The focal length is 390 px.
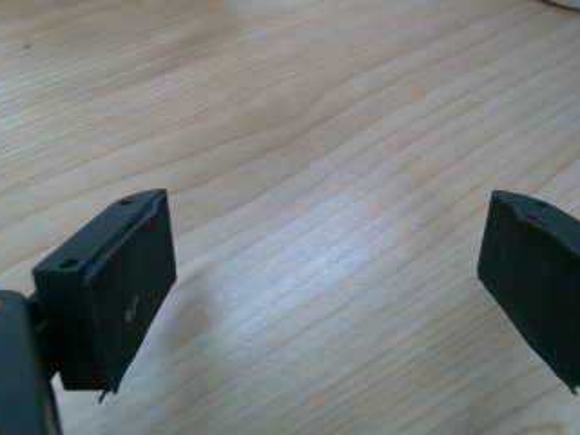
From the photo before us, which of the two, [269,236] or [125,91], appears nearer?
[269,236]

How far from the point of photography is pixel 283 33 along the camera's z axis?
0.170 metres

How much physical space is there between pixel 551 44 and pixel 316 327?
0.165m

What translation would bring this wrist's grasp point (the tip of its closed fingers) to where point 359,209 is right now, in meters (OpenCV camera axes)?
(0.010, -0.005, 0.019)

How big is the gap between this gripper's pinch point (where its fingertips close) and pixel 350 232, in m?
0.017

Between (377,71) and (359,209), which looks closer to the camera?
(359,209)

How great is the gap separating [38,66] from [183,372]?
0.441 feet

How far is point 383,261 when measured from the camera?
0.401 feet

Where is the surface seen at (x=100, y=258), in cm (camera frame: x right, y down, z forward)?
(-3.2, 0.7, 6.8)

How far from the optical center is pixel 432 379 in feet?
0.349

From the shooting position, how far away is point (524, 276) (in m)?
0.080

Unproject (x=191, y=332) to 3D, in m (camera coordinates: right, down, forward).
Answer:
(-0.028, 0.032, 0.112)

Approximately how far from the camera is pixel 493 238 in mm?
91

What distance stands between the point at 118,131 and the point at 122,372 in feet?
0.320

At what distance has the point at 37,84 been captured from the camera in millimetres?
154

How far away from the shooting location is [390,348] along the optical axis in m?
0.110

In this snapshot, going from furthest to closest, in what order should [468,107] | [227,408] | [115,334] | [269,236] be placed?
[468,107] > [269,236] > [227,408] > [115,334]

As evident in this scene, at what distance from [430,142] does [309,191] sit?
0.050 meters

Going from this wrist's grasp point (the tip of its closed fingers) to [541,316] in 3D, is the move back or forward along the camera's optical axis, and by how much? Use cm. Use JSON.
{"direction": "back", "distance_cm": 3.7}

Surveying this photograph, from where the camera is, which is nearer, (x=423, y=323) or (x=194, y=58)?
(x=423, y=323)

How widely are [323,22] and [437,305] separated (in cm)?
13.0

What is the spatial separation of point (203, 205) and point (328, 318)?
0.178 ft

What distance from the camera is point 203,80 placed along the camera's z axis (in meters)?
0.156

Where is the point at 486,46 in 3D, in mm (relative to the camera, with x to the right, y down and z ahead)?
(86, -75, 169)

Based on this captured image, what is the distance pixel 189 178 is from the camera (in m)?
0.135

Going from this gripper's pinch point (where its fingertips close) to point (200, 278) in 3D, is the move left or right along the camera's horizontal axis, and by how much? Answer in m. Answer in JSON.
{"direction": "left", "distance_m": 0.040}

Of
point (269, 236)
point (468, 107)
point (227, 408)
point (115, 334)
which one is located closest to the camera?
point (115, 334)
